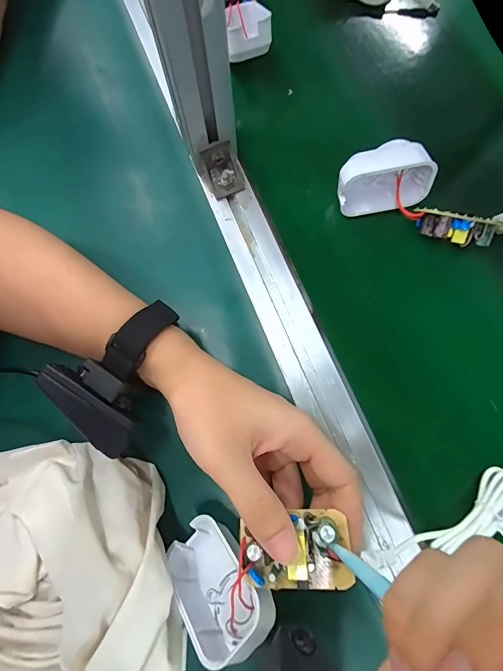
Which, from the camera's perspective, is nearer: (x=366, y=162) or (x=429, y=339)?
(x=366, y=162)

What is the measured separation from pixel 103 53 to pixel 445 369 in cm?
46.0

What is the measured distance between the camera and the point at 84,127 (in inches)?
14.35

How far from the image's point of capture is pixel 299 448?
0.705 feet

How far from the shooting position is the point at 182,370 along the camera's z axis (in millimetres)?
226

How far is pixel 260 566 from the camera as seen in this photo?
0.214 meters

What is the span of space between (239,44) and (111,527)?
0.391 meters

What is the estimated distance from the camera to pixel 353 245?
0.323m

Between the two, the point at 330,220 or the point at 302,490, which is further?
the point at 330,220

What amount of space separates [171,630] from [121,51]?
49.9 centimetres

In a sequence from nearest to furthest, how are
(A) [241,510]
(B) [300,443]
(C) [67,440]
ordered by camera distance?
(A) [241,510] < (B) [300,443] < (C) [67,440]

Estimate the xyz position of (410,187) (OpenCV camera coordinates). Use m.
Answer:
(0.134, -0.127, 0.305)

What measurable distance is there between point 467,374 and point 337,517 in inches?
7.65

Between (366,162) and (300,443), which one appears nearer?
(300,443)

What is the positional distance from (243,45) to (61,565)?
41.9 centimetres

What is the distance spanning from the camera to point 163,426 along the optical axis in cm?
27.6

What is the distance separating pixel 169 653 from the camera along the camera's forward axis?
0.223 meters

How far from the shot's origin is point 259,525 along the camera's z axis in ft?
0.624

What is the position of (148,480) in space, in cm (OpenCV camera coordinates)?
(-7.5, 10.4, 26.3)

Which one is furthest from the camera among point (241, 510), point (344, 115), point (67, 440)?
point (344, 115)

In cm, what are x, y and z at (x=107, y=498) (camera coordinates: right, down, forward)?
(-9.4, 10.5, 23.6)

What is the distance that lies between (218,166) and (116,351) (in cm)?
18.6

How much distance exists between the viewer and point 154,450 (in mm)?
276
